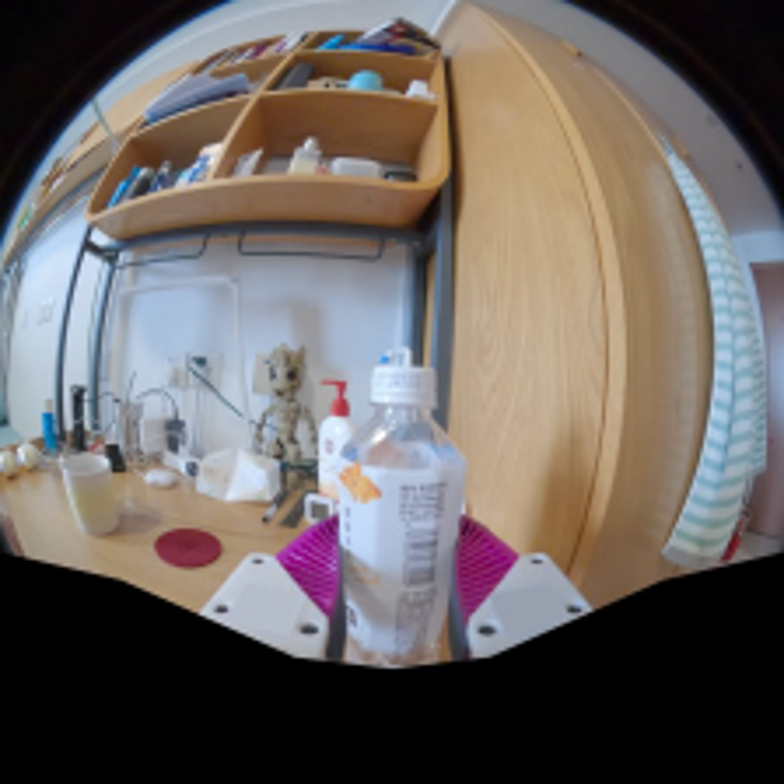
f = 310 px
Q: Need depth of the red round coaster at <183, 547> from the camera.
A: Approximately 0.243 m
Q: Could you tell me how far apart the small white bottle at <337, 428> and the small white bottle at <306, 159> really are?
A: Approximately 0.444 m
